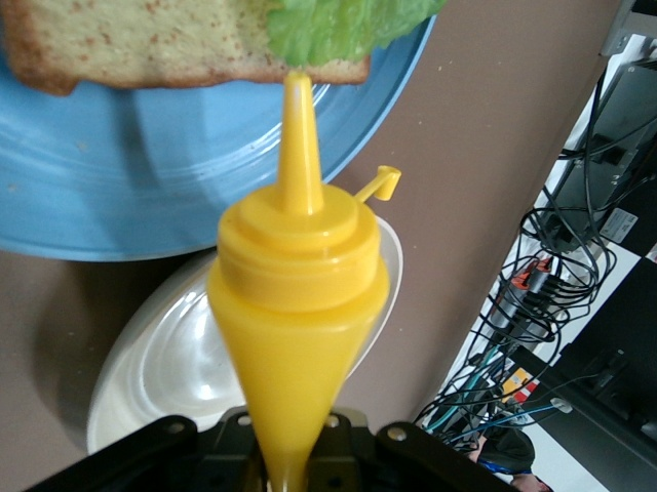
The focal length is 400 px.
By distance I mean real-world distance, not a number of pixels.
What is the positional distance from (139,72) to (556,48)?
1.048ft

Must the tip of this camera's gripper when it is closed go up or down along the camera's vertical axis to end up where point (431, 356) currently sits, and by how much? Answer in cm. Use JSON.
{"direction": "down", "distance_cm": 9.3}

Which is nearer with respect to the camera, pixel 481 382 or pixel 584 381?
pixel 584 381

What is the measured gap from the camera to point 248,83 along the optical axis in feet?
0.47

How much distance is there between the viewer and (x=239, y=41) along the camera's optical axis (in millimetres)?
117

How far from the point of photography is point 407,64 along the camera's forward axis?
16.9 centimetres

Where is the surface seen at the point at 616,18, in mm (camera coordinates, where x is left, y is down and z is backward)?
(-245, -197, -339)

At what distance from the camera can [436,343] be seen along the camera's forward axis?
539 mm

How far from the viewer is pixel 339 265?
0.271 feet

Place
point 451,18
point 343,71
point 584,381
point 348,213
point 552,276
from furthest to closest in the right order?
point 584,381 > point 552,276 > point 451,18 > point 343,71 > point 348,213

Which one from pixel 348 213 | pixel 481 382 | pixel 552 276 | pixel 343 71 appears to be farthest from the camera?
pixel 481 382

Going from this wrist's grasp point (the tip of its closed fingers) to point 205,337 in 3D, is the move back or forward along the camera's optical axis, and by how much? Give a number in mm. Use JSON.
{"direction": "forward", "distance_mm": 41}

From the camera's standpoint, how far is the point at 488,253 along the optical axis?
473 mm

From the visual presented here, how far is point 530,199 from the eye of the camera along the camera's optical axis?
46.6 cm

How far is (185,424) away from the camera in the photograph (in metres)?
0.11

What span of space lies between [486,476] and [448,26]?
0.685 ft

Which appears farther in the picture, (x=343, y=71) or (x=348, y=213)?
(x=343, y=71)

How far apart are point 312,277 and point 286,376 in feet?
0.09

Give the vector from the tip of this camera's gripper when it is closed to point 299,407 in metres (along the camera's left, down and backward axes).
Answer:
(-0.003, -0.021, 0.067)

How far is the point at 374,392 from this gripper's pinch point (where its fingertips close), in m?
0.33

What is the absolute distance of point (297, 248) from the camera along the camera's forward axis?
0.08m

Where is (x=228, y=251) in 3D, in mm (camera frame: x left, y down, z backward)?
(21, 1, -83)

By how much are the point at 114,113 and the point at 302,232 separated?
81 millimetres

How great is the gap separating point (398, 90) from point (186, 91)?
8.9 centimetres

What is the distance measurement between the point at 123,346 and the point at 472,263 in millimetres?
389

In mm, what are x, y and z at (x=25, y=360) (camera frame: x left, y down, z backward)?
(117, 43, -151)

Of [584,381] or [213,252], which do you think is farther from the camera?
[584,381]
